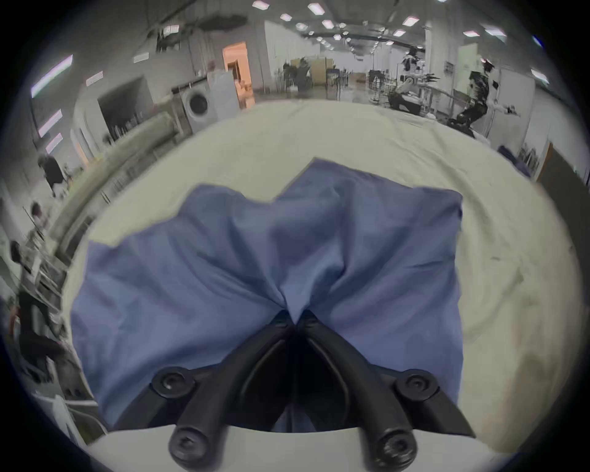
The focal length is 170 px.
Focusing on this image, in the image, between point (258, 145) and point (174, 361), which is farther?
point (258, 145)

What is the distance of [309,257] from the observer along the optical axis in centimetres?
16.2

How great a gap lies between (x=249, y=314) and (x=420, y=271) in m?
0.173

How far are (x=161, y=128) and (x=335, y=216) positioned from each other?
1376 millimetres

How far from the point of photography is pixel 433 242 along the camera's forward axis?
0.526 ft

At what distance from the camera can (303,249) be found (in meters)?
0.167

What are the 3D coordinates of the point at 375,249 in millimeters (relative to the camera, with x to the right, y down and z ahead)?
(79, 13, 161)

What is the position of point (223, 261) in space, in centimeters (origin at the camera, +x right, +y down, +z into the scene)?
(-7.1, 2.4, 16.3)

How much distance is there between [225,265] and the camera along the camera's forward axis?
6.37 inches

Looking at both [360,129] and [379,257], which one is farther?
[360,129]

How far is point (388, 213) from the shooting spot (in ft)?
0.611

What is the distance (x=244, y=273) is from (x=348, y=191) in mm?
153

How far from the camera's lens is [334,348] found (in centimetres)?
8.2

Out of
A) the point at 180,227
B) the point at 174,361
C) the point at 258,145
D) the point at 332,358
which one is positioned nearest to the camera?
the point at 332,358

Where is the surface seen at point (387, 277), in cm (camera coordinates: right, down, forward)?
(8.8, 3.8, 14.8)

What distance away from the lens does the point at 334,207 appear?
0.621 feet

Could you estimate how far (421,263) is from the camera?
0.152m

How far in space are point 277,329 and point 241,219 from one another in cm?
11.7

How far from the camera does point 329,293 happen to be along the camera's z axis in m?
0.144

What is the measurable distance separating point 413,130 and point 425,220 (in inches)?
18.70

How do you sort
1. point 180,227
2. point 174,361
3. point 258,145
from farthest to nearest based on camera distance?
point 258,145
point 180,227
point 174,361

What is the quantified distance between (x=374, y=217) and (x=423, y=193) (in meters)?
0.111
